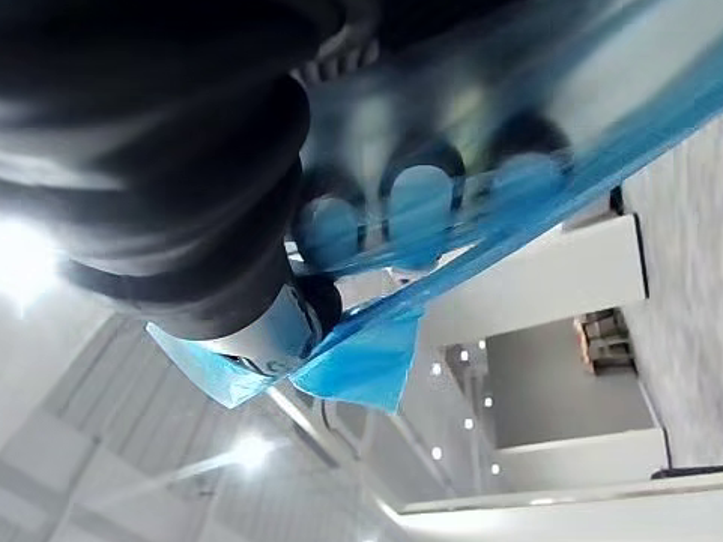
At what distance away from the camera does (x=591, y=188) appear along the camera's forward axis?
0.131 meters

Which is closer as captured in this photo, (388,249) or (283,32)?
(283,32)

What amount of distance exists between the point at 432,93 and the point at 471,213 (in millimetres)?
34

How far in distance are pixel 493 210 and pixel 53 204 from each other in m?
0.112

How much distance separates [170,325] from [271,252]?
22mm

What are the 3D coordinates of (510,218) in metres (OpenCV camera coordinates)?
(0.043, -0.015, 0.135)

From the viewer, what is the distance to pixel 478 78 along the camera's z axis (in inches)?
4.68

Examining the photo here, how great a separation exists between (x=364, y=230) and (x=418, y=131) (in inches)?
1.18

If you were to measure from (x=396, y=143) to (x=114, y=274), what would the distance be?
3.36 inches

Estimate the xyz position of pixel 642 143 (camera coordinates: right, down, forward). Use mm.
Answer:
(73, -33, 125)

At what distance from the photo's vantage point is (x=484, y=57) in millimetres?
116

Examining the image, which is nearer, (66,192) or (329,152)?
(66,192)

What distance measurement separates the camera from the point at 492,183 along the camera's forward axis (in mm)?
131

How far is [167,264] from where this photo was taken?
0.195 feet

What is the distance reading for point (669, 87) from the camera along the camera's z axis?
11.9 centimetres

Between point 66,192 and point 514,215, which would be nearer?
point 66,192

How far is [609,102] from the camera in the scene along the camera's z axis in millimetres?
122

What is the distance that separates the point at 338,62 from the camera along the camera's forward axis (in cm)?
7.7

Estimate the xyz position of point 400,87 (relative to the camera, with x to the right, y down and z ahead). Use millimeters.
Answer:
(9, -45, 118)

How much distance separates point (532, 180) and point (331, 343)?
0.242 feet

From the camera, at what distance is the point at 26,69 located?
37mm
